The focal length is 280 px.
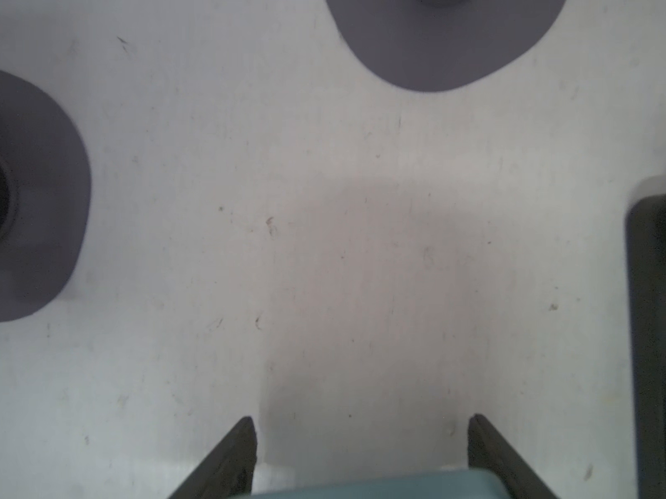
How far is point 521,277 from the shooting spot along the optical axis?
0.095m

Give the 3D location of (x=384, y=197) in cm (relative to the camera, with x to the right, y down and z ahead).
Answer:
(1.9, -1.7, 9.9)

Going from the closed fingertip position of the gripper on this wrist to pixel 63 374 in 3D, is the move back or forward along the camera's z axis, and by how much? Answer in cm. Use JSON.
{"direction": "forward", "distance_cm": 1.8}

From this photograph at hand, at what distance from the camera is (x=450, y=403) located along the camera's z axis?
9.6cm

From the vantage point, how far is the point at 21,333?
0.357 ft

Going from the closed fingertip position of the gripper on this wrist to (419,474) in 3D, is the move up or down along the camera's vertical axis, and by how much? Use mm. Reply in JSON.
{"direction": "down", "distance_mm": 19}

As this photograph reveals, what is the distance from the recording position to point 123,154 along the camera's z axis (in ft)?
0.350

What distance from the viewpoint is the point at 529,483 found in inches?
2.27

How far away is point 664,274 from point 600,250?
0.018 metres

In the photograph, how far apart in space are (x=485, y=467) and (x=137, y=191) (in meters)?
0.136

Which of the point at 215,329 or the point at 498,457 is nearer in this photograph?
the point at 498,457

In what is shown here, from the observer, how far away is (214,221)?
0.104m

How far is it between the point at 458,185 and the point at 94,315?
0.455ft

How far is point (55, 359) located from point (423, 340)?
13.6cm

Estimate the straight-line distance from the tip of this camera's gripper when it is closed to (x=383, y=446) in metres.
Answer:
0.018

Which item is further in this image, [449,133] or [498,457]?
[449,133]

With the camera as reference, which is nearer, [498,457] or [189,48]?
[498,457]

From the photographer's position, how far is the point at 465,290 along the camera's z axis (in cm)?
9.6

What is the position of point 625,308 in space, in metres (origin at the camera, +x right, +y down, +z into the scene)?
(0.104, 0.019, 0.091)

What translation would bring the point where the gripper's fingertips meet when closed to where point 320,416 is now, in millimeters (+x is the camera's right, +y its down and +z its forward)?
(-10, 0, 10)

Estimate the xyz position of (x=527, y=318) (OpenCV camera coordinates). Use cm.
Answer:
(6.9, 2.3, 9.4)

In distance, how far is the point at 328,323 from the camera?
3.93 inches

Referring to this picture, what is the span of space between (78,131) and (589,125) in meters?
0.177

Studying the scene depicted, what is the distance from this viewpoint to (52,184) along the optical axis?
0.107 meters
